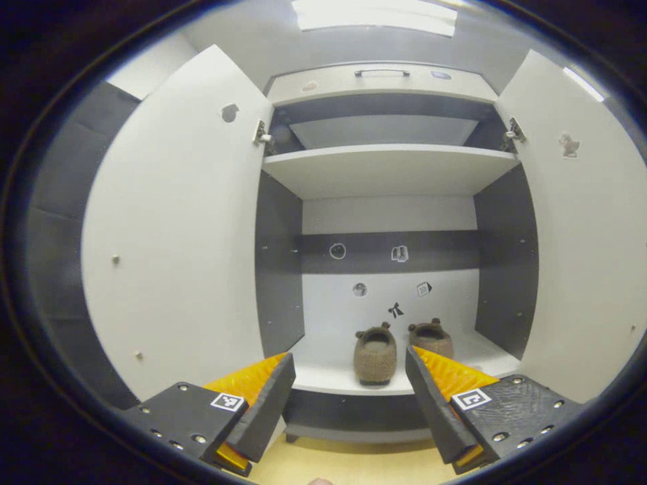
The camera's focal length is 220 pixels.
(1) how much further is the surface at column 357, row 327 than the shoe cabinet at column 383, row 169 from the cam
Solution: 14.4 cm
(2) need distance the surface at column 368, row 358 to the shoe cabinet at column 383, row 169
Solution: 38.5 cm
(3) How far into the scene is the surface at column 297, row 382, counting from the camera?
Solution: 31.6 cm
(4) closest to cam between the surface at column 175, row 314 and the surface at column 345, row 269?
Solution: the surface at column 175, row 314
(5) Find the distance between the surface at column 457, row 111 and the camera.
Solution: 33.3 cm
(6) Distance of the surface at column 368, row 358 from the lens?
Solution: 29.5 cm
